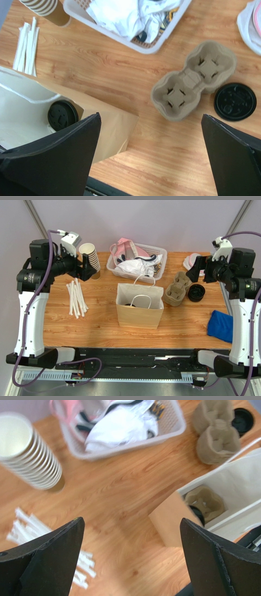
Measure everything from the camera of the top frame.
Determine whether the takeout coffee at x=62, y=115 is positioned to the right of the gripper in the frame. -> No.
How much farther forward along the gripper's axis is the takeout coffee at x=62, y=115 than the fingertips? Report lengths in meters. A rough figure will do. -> ~0.16 meters.
